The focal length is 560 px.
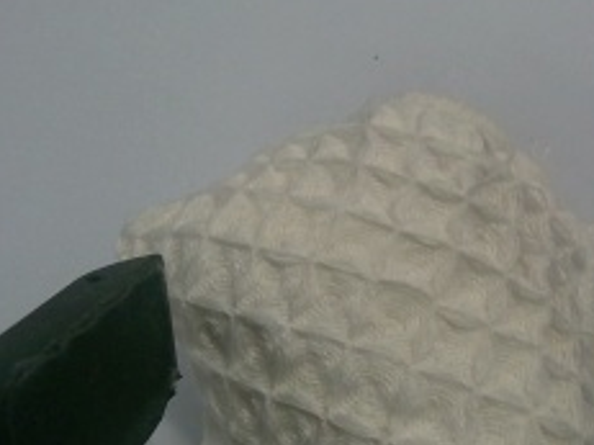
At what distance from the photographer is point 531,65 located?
0.661ft

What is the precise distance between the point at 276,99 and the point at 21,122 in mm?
90

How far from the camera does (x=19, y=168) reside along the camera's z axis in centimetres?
20.7

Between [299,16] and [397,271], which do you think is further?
[299,16]

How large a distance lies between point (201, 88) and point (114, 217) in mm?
58

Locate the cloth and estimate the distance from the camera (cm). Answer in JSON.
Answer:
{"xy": [417, 343], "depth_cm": 8.2}

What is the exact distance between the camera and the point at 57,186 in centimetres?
20.1

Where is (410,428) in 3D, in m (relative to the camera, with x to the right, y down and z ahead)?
(0.016, 0.030, 0.078)

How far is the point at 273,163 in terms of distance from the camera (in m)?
0.106

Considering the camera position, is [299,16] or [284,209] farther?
[299,16]

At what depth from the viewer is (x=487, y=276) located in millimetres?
86

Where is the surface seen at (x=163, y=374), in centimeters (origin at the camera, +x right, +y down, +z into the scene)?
(-1.9, 2.2, 8.5)

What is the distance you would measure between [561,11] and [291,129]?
12.1 centimetres

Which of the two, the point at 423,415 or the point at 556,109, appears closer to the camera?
the point at 423,415

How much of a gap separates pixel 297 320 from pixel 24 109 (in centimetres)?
17.4

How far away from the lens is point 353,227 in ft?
0.301

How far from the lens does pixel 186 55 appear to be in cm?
22.5

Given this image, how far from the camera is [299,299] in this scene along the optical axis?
0.088 meters
